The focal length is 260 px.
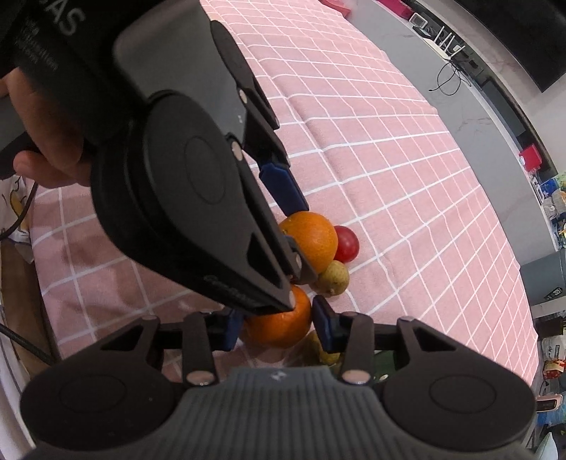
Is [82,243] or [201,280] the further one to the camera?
[82,243]

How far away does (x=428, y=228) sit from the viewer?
0.907 ft

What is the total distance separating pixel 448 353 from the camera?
2.23 inches

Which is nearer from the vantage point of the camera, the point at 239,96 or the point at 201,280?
the point at 201,280

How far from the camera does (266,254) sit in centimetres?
8.9

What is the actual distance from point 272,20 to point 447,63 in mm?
1379

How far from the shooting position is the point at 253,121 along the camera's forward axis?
125 millimetres

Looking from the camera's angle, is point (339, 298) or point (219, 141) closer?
point (219, 141)

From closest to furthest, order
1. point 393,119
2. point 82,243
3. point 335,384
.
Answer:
1. point 335,384
2. point 82,243
3. point 393,119

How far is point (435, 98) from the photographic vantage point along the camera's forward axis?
1248mm

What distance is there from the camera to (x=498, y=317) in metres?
0.284

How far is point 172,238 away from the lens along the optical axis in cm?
5.3

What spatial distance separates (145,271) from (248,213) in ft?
0.410

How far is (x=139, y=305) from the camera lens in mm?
159

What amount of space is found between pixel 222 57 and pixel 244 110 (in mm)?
27

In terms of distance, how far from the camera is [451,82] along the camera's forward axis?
110.7cm

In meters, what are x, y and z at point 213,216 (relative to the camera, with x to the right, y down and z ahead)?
(-0.016, -0.005, 0.064)

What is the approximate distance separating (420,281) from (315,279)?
14.5 centimetres

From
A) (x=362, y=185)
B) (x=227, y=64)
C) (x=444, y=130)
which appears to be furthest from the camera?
(x=444, y=130)

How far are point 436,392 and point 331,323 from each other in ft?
0.223

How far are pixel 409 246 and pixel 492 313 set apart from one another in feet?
0.663

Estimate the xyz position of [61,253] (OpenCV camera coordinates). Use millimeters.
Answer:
(-164, 12, 148)

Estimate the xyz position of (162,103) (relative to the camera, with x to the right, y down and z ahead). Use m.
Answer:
(-0.027, -0.030, 0.051)
